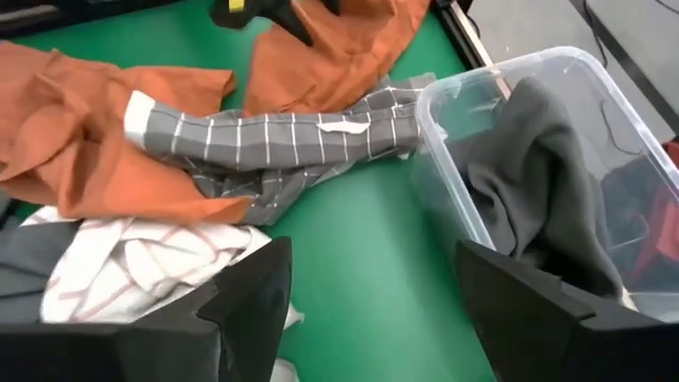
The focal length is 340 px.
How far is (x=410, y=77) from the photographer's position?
462 millimetres

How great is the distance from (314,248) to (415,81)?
10.16 inches

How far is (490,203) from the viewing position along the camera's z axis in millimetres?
325

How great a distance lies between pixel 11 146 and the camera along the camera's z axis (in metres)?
0.40

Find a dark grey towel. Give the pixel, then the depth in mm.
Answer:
(541,159), 300 mm

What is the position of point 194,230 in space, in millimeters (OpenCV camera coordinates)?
(-140, 37, 329)

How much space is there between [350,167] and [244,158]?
14.1 cm

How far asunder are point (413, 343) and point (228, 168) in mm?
278

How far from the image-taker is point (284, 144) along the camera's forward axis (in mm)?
375

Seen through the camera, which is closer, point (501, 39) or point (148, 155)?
point (148, 155)

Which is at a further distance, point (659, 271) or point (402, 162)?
point (402, 162)

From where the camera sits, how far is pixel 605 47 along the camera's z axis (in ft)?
5.23

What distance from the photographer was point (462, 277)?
0.340ft

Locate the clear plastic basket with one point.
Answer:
[447,180]

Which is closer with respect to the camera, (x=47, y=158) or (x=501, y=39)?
(x=47, y=158)

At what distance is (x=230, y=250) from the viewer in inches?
13.57

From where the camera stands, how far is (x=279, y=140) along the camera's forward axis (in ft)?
1.23

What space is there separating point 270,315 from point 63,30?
0.64 m

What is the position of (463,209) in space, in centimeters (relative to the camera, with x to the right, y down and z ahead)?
(9.7, 1.4, 27.4)
